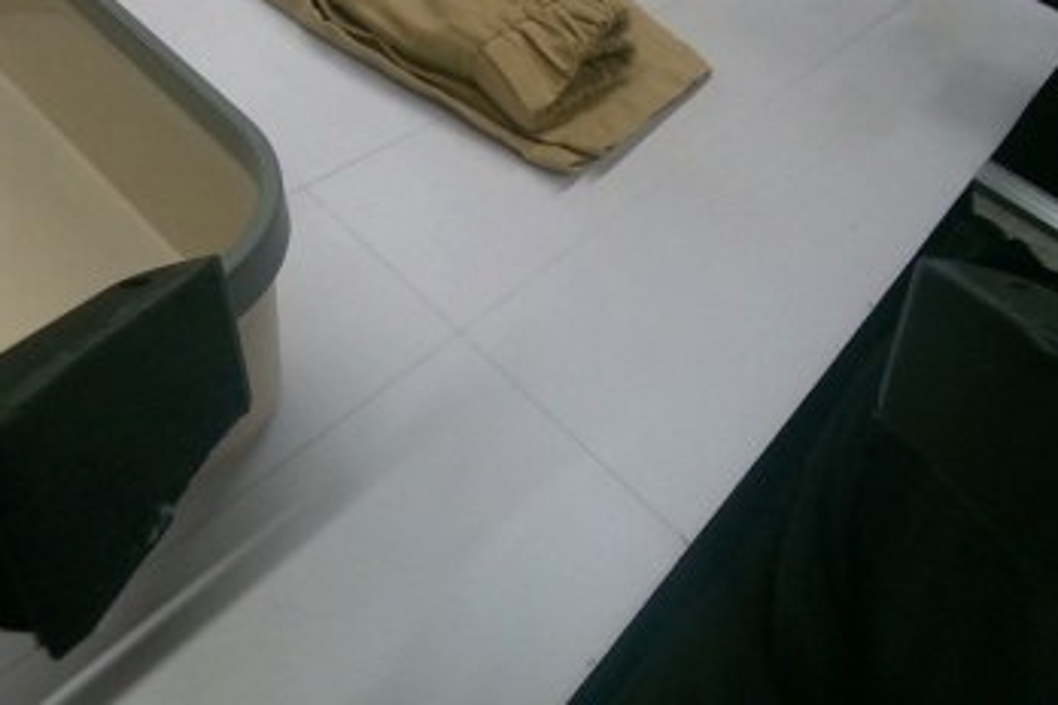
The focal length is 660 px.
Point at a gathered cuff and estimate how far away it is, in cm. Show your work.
Position in the image: (554, 59)
Edge pixels: (529, 14), (592, 99)
Apparent size = sqrt((592 - 529)^2 + (99 - 14)^2) = 106 px
Actual size: about 4.9 cm
Distance = focal length * actual size / apparent size = 660 * 4.9 / 106 = 30.5 cm
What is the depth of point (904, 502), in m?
0.259
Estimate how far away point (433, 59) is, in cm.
30.1
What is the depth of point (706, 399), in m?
0.241
